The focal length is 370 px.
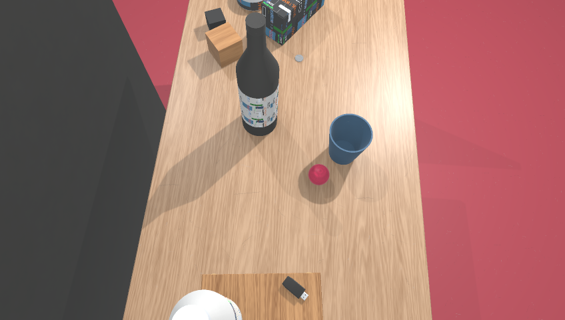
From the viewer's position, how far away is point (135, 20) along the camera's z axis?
1967 mm

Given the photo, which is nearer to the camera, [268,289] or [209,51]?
[268,289]

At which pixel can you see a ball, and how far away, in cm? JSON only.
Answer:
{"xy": [318, 174], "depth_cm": 73.4}

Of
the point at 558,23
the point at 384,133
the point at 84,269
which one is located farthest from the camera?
the point at 558,23

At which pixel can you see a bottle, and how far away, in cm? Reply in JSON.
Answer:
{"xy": [258, 80], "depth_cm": 62.7}

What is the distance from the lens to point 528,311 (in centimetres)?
147.4

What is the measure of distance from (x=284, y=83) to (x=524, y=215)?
53.63 inches

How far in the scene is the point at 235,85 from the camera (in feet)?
2.809

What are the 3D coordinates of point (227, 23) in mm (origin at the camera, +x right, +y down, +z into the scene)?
(-125, -309, 848)

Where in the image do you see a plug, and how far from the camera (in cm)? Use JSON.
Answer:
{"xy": [294, 288], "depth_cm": 46.9}

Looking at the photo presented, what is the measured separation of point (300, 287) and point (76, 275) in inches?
32.48

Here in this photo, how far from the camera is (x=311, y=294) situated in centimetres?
47.4

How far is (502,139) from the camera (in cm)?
177.1

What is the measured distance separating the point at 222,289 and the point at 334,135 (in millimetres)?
415

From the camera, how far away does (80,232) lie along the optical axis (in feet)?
3.399

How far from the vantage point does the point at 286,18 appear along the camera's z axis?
83.0 centimetres

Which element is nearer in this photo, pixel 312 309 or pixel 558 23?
pixel 312 309

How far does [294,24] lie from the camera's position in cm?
88.7

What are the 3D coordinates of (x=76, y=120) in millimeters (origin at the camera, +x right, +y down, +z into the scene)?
(-536, -103, 973)

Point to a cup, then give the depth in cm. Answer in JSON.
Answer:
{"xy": [348, 138], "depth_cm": 79.5}

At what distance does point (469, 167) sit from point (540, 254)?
0.448 metres
